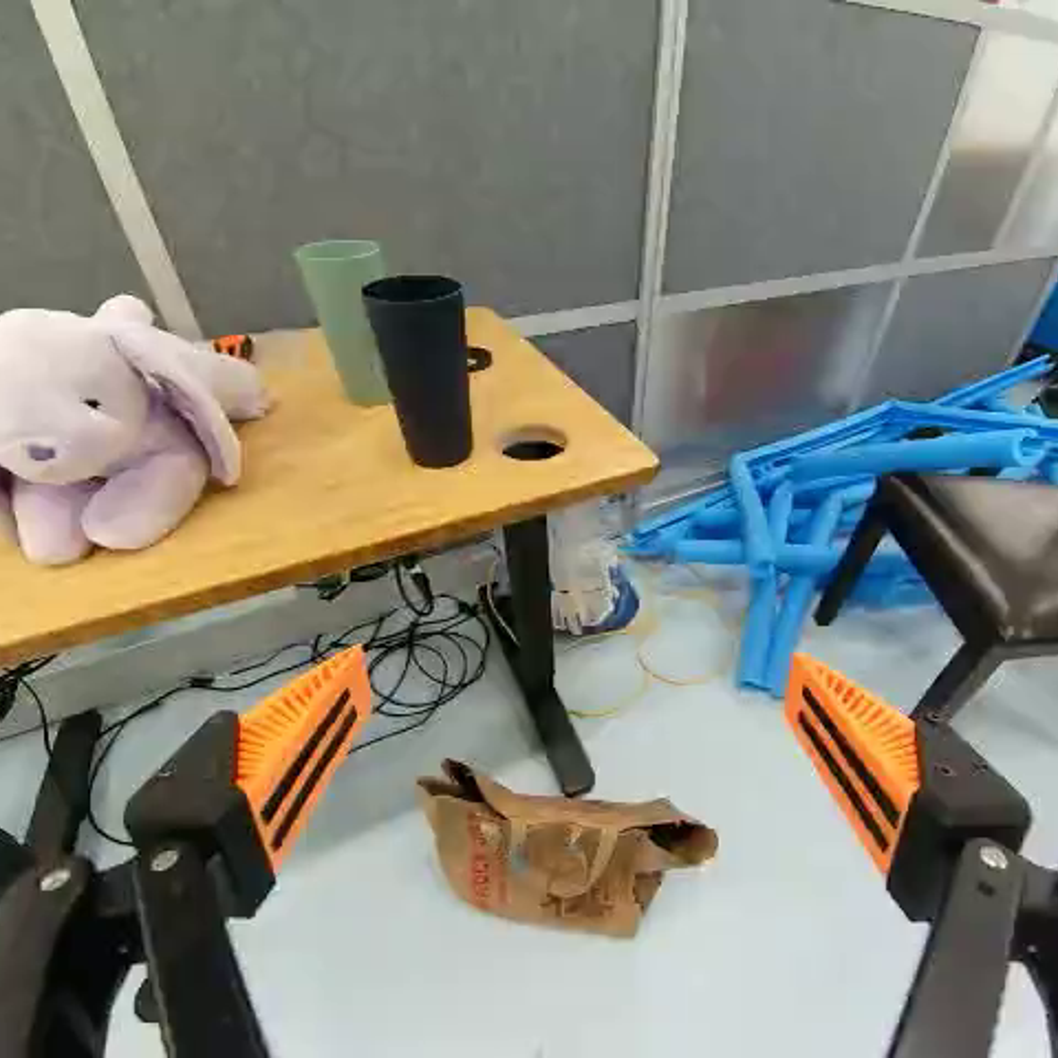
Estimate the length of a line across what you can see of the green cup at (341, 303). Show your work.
Physical size ≈ 17.1 cm
Opposite edges: (338, 240), (346, 396)
Size in the image = √((346 - 338)² + (396 - 240)²) = 156 px
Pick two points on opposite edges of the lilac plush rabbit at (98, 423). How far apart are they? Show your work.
Physical size ≈ 18.1 cm
Opposite edges: (77, 315), (124, 550)
Size in the image = √((124 - 77)² + (550 - 315)²) = 240 px
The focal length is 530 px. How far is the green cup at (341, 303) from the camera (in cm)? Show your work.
Depth = focal length · physical size / size in the image = 530 · 17.1 / 156 = 58.1 cm
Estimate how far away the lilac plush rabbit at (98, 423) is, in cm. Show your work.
Depth = focal length · physical size / size in the image = 530 · 18.1 / 240 = 40.0 cm
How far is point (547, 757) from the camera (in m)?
1.03
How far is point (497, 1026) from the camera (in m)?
0.74
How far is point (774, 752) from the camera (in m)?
1.07
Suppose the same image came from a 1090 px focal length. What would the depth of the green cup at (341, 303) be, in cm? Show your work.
Depth = focal length · physical size / size in the image = 1090 · 17.1 / 156 = 119.5 cm
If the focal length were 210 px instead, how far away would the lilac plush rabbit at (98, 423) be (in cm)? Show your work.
Depth = focal length · physical size / size in the image = 210 · 18.1 / 240 = 15.8 cm
